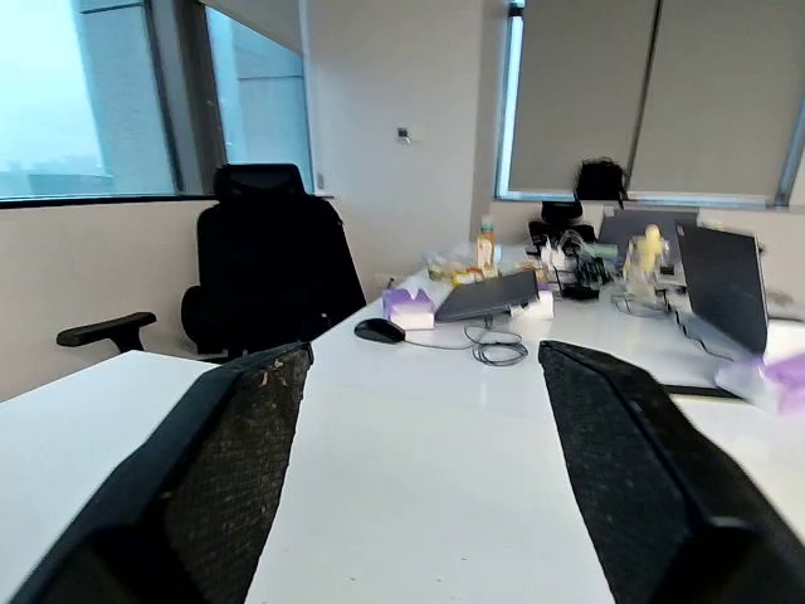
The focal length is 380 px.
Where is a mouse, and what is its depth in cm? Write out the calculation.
Position in the image: (379, 330)
Edges: (355, 330), (403, 330)
Size in pixels = 403 - 355 = 48 px
Actual size ≈ 9.1 cm
Depth = focal length × actual size / size in pixels = 380 × 9.1 / 48 = 72.0 cm
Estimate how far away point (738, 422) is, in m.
0.50
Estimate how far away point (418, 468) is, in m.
0.40
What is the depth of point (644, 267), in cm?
107.0
